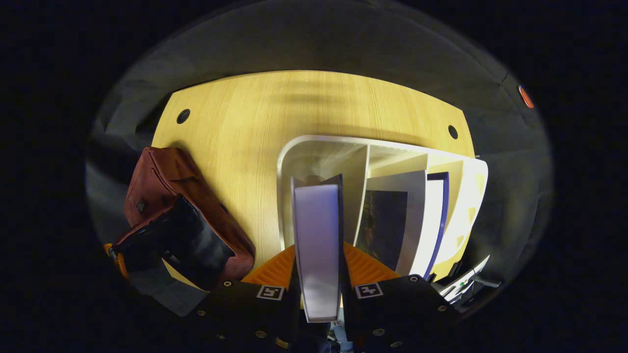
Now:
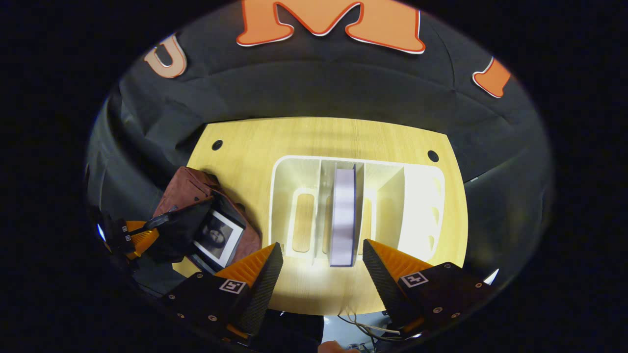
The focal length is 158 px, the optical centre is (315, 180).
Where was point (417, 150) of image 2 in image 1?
[439, 124]
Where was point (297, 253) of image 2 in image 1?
hidden
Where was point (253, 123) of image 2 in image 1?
[230, 81]
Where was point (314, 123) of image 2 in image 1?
[315, 77]
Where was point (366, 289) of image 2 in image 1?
hidden
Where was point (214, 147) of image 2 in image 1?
[180, 119]
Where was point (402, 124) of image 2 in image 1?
[422, 90]
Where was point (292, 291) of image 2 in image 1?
hidden
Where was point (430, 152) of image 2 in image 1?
[450, 127]
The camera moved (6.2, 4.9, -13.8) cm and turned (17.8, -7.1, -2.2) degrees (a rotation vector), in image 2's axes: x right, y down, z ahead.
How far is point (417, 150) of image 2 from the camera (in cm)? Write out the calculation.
In image 1: (439, 124)
Lens distortion: too large to triangulate
Depth by eye ≈ 48.5 cm
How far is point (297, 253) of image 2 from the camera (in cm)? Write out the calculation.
In image 1: hidden, so can't triangulate
Depth by eye ≈ 38.5 cm
